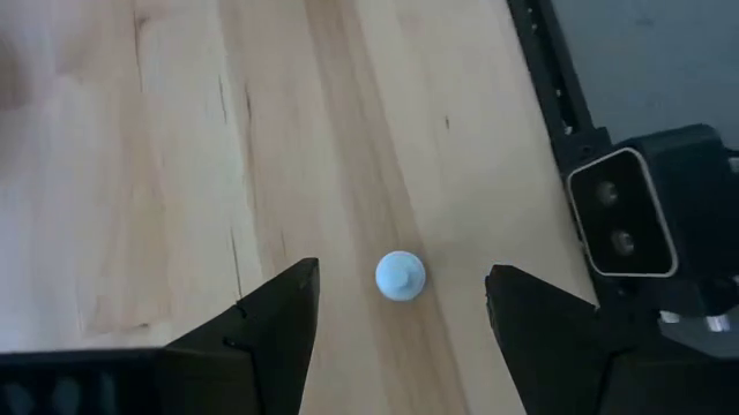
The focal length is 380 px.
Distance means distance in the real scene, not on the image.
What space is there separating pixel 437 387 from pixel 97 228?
17.5cm

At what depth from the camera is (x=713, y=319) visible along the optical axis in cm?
11.6

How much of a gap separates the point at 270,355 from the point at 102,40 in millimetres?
212

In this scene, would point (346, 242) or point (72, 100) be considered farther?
point (72, 100)

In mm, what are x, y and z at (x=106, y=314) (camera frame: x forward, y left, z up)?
(173, 124, -48)

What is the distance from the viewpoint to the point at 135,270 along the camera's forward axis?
17.5 centimetres

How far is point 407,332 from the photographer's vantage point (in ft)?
0.531

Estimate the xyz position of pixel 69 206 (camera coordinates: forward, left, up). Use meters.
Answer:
(0.182, 0.149, 0.002)

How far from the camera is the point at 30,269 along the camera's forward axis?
17.9 centimetres

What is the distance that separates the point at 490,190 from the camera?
16.8cm

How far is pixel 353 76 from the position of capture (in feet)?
0.592

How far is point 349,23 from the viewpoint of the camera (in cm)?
18.5

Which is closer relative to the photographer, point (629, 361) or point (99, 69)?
point (629, 361)

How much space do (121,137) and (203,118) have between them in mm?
43

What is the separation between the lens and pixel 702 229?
10.8cm

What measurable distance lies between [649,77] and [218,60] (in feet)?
0.674

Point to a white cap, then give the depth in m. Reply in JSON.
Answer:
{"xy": [402, 277], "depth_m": 0.133}
